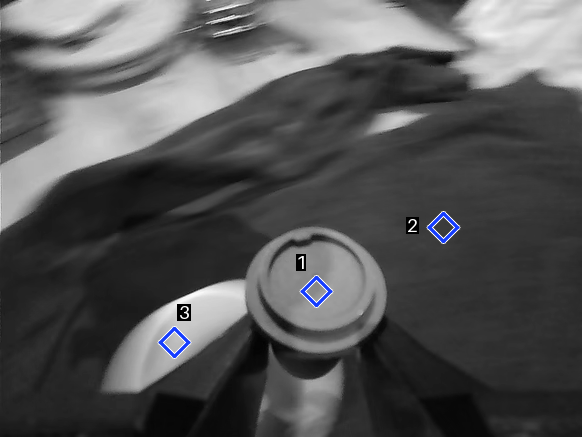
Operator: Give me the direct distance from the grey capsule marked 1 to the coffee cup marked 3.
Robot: about 4.3 in
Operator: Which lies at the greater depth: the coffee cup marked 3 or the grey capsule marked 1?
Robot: the coffee cup
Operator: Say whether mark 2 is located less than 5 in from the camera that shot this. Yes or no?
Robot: no
